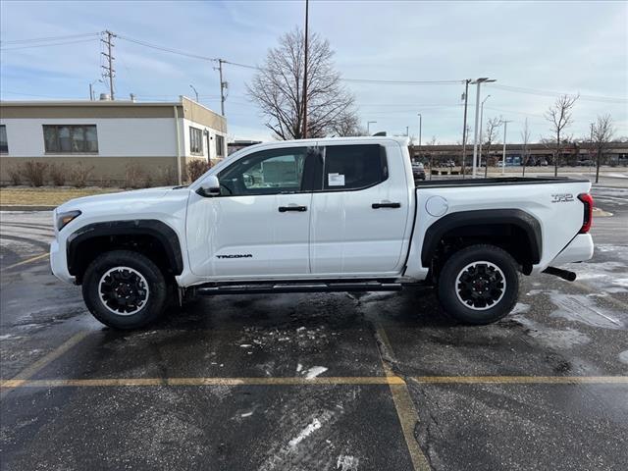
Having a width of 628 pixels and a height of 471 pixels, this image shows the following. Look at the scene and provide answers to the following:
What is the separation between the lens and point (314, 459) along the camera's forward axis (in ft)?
8.91

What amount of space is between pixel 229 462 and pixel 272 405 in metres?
0.65

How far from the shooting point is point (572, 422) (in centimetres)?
304

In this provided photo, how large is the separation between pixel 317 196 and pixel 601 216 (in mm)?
13484

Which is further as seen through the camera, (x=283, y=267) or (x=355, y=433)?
(x=283, y=267)

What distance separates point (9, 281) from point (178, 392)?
506 centimetres

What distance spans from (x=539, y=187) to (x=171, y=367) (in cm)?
385

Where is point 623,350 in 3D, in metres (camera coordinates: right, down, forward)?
(2.80, 1.04, 4.14)

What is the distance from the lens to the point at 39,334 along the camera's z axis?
15.9 feet

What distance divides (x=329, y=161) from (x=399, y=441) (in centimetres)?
269

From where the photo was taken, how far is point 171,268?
4.68 meters

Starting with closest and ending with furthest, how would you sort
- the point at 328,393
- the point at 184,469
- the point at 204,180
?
the point at 184,469 < the point at 328,393 < the point at 204,180

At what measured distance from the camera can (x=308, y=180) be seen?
455 centimetres

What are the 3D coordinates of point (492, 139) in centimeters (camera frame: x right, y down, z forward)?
(1976, -1062, 5075)

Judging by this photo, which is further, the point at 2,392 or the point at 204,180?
the point at 204,180

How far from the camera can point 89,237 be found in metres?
4.52

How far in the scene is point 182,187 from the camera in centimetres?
499

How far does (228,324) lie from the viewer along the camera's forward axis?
4988 millimetres

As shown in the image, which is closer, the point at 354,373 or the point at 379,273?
the point at 354,373

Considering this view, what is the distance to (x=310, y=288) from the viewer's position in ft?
15.1

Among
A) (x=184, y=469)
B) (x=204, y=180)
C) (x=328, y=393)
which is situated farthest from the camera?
(x=204, y=180)

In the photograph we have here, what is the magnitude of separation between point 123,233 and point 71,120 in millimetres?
24446

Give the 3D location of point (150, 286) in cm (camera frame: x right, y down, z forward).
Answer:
(-166, 51, 466)
